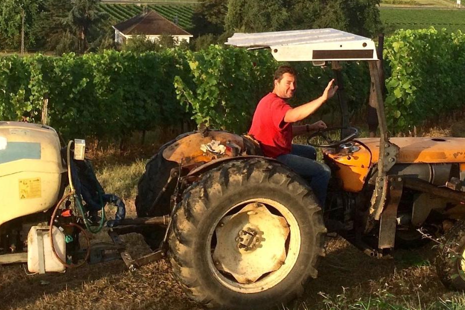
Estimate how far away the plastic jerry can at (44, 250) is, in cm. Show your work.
Edges: (44, 225), (44, 273)
Actual span ≈ 29.3 cm
Span in pixels = 273 - 225 = 48 px
Focal length ≈ 730 px
Depth = focal length * actual span / span in pixels = 730 * 29.3 / 48 = 445.6 cm
